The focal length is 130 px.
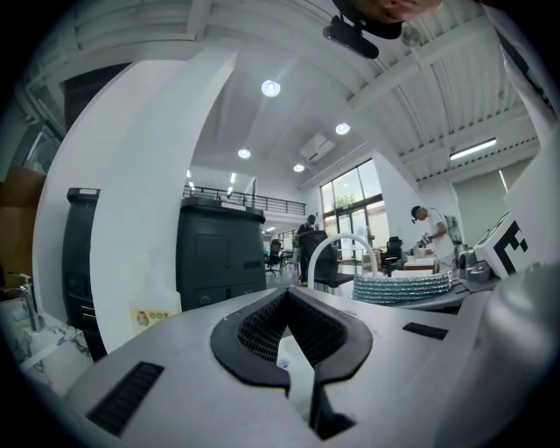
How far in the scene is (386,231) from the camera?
3824 mm

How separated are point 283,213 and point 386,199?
431.4 cm

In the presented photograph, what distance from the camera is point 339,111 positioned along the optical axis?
124.1 cm

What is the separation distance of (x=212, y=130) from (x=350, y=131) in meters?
5.174

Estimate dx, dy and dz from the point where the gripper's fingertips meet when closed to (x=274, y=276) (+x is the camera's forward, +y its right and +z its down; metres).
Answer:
(3.603, -0.254, 1.506)

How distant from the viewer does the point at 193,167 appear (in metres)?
4.854

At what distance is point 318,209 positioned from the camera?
632.4cm

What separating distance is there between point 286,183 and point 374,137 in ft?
16.785

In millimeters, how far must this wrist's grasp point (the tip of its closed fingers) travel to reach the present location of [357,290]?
103

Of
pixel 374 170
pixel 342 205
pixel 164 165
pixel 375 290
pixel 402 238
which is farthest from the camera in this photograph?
pixel 342 205

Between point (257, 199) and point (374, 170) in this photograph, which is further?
point (257, 199)

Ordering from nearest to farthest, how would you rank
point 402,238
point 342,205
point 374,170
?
point 402,238, point 374,170, point 342,205

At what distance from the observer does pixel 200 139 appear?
4.353 m

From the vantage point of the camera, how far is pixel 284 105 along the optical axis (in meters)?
3.345

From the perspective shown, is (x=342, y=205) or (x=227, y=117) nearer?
(x=227, y=117)

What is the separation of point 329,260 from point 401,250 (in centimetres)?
343.8

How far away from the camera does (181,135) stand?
370 millimetres

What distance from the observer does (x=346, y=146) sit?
15.221 feet

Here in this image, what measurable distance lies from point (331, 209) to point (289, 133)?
3.738 metres

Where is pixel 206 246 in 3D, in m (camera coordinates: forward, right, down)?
(0.571, -0.362, 0.111)

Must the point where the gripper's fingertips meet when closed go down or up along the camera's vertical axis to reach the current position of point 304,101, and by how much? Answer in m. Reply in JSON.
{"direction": "up", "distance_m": 3.771}

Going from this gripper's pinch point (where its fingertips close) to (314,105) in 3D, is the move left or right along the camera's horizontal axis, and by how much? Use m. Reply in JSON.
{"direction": "right", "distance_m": 0.986}

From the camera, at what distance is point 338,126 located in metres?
3.688

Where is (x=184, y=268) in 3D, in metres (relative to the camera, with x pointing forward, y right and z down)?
(0.495, -0.439, 0.202)

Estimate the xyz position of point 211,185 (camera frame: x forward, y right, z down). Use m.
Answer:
(5.411, -3.199, -1.659)

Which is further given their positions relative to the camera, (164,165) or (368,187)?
(368,187)

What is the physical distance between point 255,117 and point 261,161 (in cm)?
218.3
